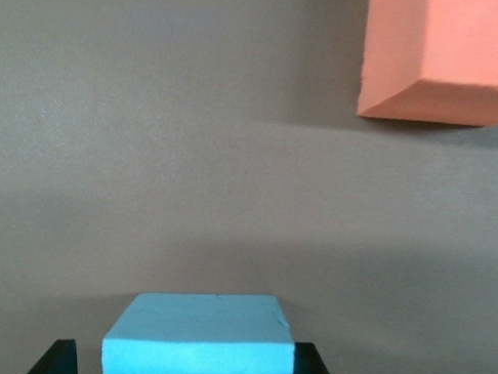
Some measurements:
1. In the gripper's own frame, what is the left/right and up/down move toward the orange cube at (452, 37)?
right by 8.3 centimeters and up by 11.7 centimeters
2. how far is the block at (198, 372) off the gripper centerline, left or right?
right by 0.5 centimeters
